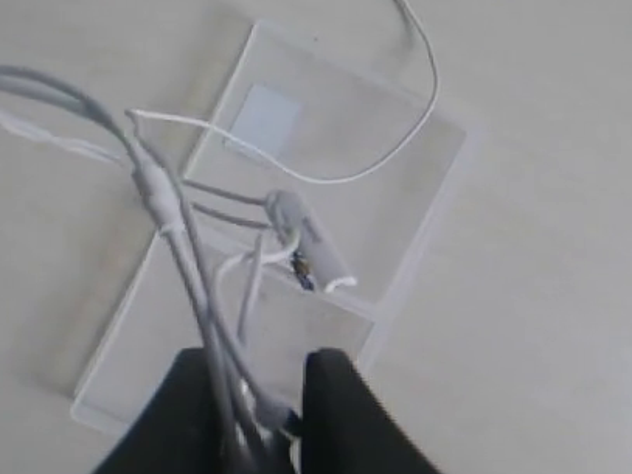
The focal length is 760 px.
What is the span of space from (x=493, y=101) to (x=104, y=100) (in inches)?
6.91

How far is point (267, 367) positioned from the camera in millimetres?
352

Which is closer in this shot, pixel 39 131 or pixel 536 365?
pixel 39 131

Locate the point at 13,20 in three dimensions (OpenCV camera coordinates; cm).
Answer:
(-13.2, -9.4, 32.2)

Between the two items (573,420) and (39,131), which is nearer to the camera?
(39,131)

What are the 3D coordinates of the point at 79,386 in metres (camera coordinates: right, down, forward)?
(-0.106, 0.067, 0.342)

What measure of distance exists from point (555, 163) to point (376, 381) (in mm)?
129

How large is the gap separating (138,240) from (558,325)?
0.647 feet

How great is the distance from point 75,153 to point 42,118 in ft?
0.067

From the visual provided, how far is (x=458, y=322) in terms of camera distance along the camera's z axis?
0.363 m

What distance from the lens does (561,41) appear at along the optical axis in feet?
1.168

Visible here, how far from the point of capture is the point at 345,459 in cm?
8.7

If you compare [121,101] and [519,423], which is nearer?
[121,101]

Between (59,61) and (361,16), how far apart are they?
136 mm

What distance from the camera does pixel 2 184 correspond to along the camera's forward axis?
32.8cm

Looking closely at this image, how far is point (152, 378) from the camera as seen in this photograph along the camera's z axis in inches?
13.63

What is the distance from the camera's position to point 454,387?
36.6cm

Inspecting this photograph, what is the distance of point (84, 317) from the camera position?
0.339 m

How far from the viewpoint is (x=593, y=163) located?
36.4cm

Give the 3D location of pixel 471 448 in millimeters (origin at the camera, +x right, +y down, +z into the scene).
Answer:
(71, 98, 370)

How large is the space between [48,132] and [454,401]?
0.726ft
